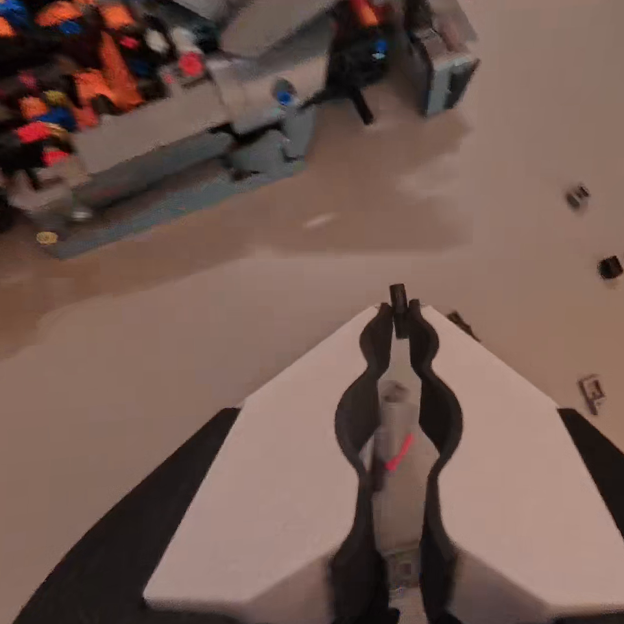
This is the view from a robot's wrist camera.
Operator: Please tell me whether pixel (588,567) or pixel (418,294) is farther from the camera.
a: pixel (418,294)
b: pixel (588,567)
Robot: a
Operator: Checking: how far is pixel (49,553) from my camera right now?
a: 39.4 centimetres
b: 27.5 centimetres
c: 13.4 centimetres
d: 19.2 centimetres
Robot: d
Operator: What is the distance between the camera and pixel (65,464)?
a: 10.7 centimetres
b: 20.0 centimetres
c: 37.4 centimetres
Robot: b
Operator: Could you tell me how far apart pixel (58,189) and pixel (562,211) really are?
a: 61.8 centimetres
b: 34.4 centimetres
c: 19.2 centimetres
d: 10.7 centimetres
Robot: c
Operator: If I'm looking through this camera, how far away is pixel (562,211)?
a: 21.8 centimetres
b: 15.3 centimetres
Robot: a
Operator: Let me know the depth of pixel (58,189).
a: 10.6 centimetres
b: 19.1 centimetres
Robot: b
